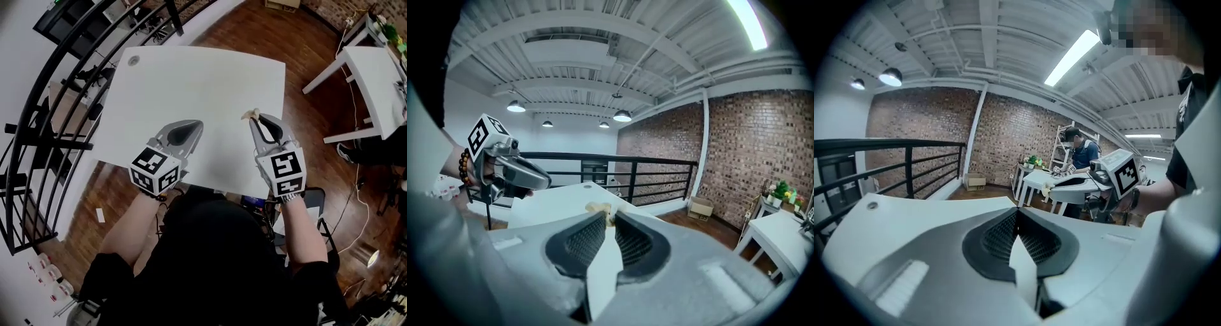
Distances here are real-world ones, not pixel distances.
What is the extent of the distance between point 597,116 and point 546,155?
5773mm

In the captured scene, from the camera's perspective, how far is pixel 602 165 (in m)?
6.317

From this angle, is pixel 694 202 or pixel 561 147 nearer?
pixel 694 202

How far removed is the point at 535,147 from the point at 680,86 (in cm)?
741.1

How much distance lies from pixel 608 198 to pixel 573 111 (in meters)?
6.208

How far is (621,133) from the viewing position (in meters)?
5.977

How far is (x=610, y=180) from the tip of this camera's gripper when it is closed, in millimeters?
6387

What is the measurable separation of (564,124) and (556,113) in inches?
37.01

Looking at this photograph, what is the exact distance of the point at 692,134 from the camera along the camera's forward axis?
172.5 cm

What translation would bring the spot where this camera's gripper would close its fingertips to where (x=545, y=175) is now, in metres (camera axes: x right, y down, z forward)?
(-0.112, -0.034, 0.053)

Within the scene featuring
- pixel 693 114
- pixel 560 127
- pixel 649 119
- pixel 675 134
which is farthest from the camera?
pixel 560 127

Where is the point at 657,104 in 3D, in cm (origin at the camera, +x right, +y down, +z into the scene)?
(165.8, -214.2, 289.4)

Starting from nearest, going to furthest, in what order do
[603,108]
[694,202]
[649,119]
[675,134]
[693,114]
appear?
1. [694,202]
2. [693,114]
3. [675,134]
4. [649,119]
5. [603,108]

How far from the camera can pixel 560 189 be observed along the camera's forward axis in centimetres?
64.4

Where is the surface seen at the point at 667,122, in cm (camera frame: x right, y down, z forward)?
(168.3, -127.5, 250.7)

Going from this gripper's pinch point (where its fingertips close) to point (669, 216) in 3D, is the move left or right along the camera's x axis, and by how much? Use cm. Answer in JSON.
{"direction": "right", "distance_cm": 105.6}

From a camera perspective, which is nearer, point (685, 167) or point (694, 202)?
point (694, 202)

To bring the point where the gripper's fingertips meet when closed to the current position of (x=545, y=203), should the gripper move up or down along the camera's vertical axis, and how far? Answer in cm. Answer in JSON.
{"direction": "down", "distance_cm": 15.7}

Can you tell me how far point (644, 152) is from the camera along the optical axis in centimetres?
364.6

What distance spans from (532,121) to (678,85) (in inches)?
287.40

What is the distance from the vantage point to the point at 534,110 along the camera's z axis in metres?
4.487

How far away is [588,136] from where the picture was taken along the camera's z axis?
594.9 cm

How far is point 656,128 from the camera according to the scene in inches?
118.63

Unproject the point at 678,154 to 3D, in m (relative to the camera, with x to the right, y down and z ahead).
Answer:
(1.725, -0.258, 2.130)

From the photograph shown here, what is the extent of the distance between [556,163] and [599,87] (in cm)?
471.0

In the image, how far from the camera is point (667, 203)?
164.4 centimetres
